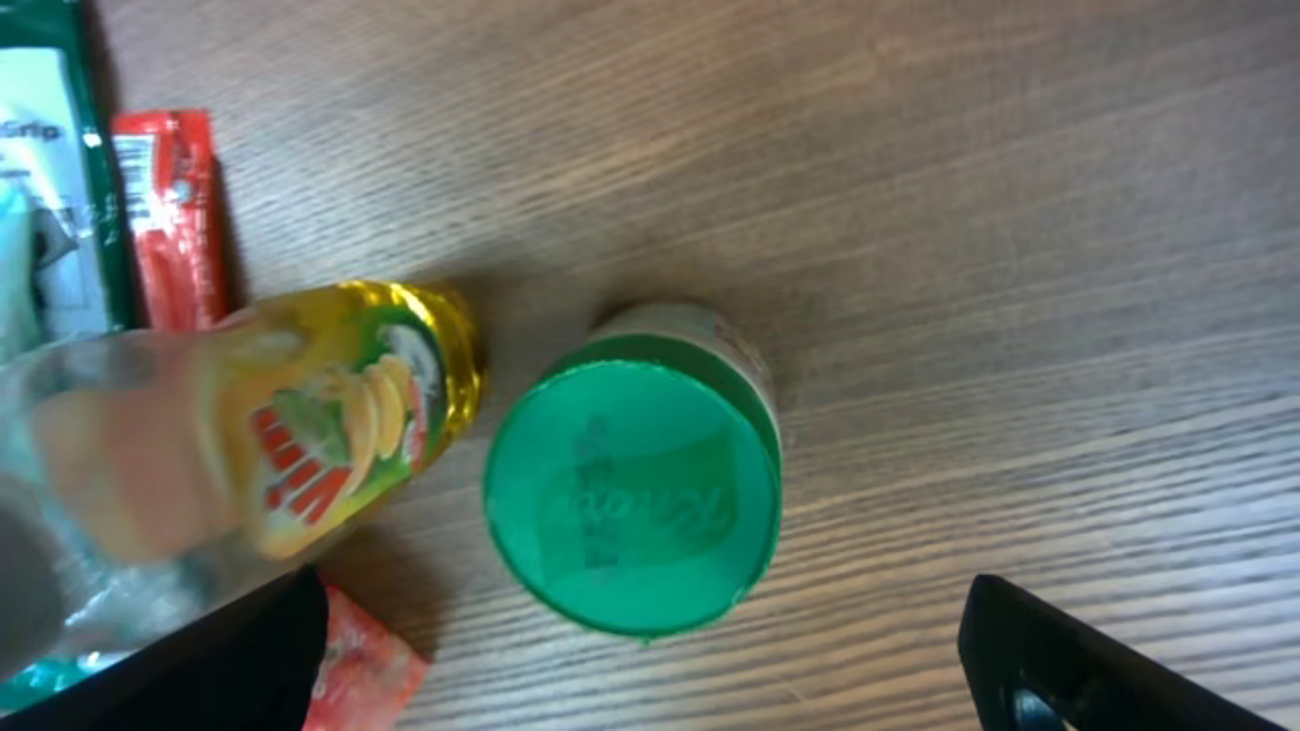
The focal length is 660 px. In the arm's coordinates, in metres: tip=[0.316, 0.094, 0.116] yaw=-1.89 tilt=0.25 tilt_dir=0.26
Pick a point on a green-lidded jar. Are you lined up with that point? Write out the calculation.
Green-lidded jar: pixel (634, 459)
Spot straight below the gripper: (669, 501)
Gap right in the picture ≈ -0.007 m
Gap up in the picture ≈ 0.007 m
Picture right, in the arm's axes = (cos(yaw), sin(yaw)) = (cos(-1.89), sin(-1.89)) = (-0.314, -0.949)
Picture up, in the arm's axes = (-sin(yaw), cos(yaw)) = (0.949, -0.314)
Move = gap right * picture right + gap up * picture up = -0.007 * (-0.314, -0.949) + 0.007 * (0.949, -0.314) = (0.009, 0.004) m
New position = tip + move = (0.316, 0.094) + (0.009, 0.004) = (0.325, 0.098) m
Distance to move = sqrt(0.009^2 + 0.004^2) = 0.010 m
Lined up (within 0.02 m)? 0.010 < 0.02, so yes
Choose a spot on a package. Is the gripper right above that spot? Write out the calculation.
Package: pixel (159, 139)
Spot straight below the gripper: (669, 501)
Gap right in the picture ≈ -0.184 m
Gap up in the picture ≈ 0.080 m
Picture right, in the arm's axes = (cos(yaw), sin(yaw)) = (cos(-1.89), sin(-1.89)) = (-0.314, -0.949)
Picture up, in the arm's axes = (-sin(yaw), cos(yaw)) = (0.949, -0.314)
Move = gap right * picture right + gap up * picture up = -0.184 * (-0.314, -0.949) + 0.080 * (0.949, -0.314) = (0.134, 0.149) m
New position = tip + move = (0.316, 0.094) + (0.134, 0.149) = (0.450, 0.243) m
Distance to move = sqrt(0.134^2 + 0.149^2) = 0.200 m
Lined up (within 0.02 m)? 0.200 >= 0.02, so no
